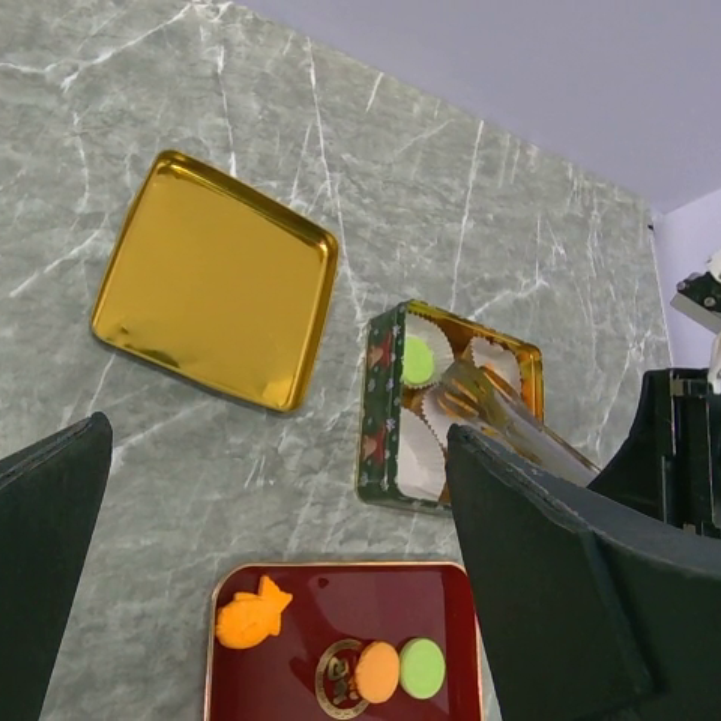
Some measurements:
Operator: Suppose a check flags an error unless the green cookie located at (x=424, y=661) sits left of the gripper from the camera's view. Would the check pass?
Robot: No.
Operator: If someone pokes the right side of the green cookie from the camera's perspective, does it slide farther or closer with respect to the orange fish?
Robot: Closer.
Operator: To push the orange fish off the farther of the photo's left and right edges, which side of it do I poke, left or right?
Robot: Left.
